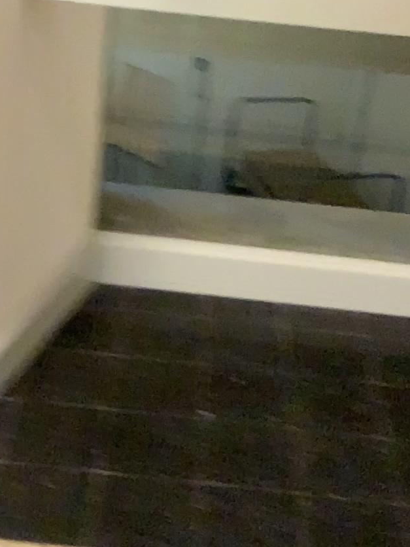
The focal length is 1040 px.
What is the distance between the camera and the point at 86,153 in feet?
7.97

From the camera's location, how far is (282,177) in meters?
2.86

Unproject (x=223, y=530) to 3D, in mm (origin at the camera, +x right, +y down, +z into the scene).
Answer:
(35, 475, 1967)

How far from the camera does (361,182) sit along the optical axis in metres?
2.90

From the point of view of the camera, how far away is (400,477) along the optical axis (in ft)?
7.07

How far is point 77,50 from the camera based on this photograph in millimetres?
2200

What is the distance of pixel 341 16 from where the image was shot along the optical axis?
1.95 metres

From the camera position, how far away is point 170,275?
2654 millimetres

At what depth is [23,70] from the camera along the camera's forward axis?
205 cm

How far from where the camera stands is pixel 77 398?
2270 millimetres

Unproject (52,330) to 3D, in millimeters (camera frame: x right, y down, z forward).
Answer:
(-357, 132, 2442)

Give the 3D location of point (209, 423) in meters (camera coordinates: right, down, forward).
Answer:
(0.01, 0.32, 2.25)
